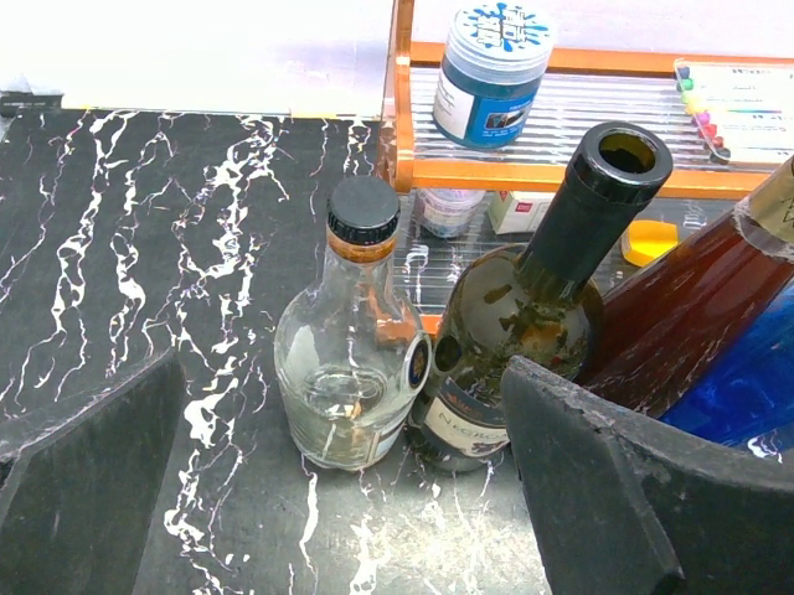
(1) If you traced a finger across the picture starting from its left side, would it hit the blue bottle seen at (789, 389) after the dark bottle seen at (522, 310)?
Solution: yes
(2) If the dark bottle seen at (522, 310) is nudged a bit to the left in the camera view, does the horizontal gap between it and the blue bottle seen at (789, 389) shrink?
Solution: no
